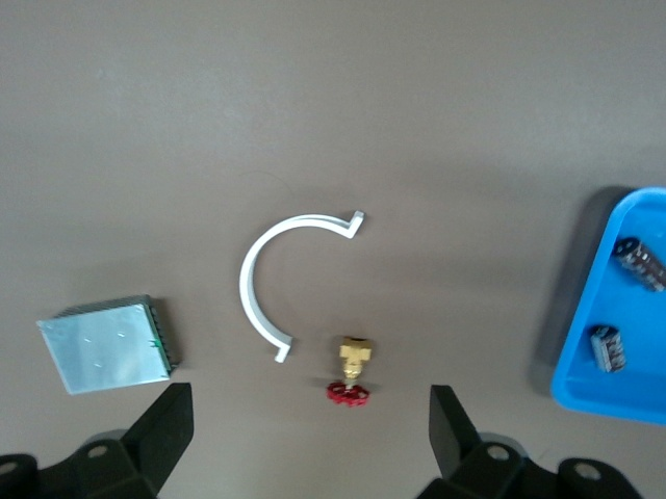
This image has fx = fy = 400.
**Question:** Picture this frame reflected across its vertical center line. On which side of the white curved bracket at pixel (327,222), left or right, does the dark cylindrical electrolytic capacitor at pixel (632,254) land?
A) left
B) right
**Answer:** A

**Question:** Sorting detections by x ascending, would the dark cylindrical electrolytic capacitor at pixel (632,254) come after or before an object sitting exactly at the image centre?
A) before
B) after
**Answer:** B

